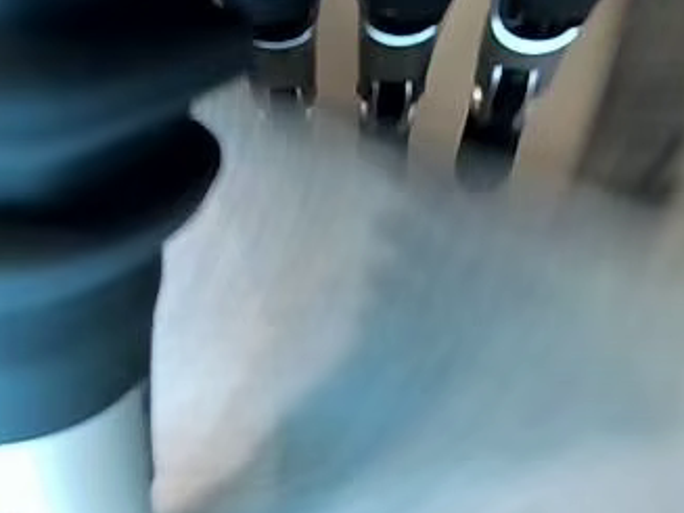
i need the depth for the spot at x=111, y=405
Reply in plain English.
2.5 in from the camera.
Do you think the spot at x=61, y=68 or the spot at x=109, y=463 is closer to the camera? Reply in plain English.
The closer one is the spot at x=61, y=68.
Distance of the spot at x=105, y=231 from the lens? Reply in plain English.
It's 2.1 in away.
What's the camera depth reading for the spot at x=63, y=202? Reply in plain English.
The spot at x=63, y=202 sits about 2.0 in away.
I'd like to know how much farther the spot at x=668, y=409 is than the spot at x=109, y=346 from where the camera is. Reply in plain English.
3.1 in farther.
